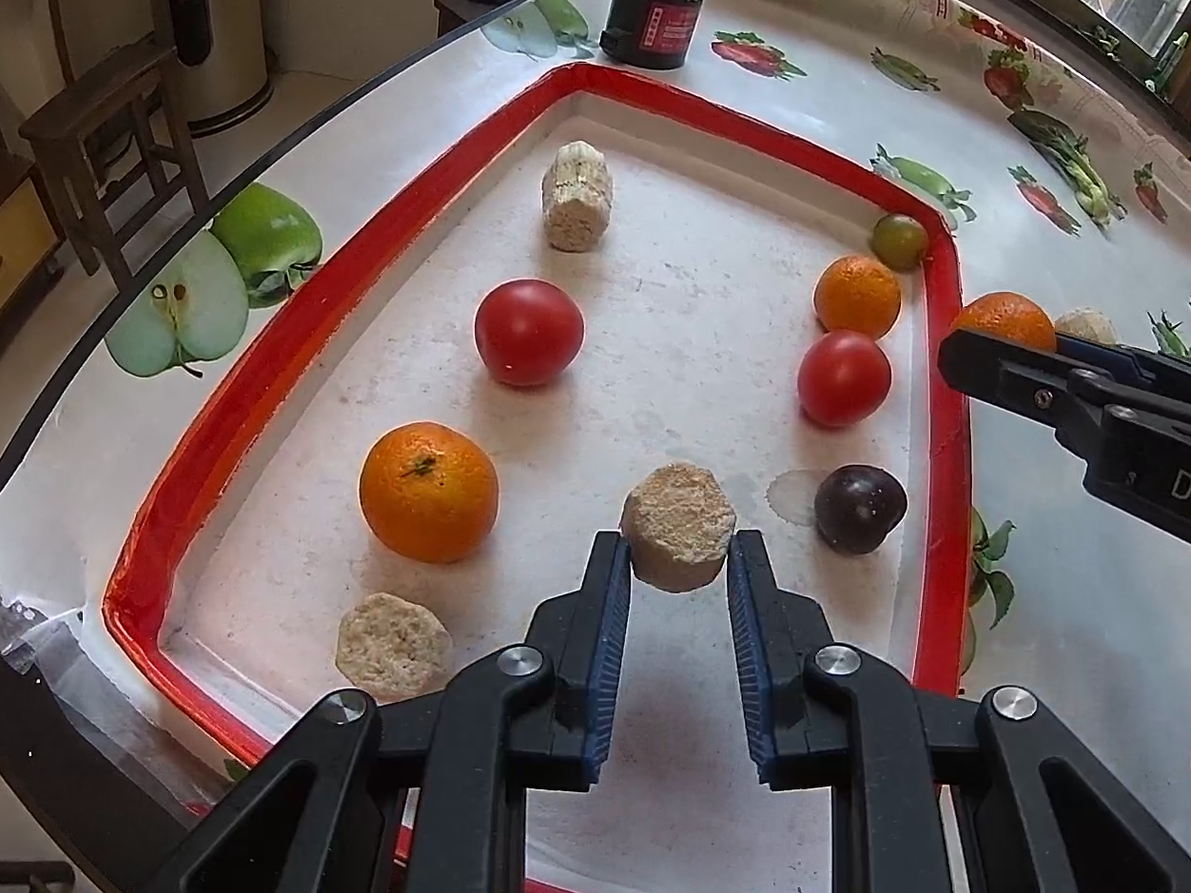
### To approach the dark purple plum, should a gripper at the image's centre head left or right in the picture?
Right.

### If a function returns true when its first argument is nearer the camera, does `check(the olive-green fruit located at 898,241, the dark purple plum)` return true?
No.

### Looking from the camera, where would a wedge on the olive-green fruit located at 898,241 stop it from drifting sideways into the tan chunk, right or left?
Left.

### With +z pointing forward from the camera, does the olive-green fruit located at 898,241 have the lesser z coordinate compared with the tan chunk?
No.

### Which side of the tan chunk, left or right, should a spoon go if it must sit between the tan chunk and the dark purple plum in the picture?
Right.

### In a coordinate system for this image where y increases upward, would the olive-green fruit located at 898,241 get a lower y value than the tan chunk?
No.

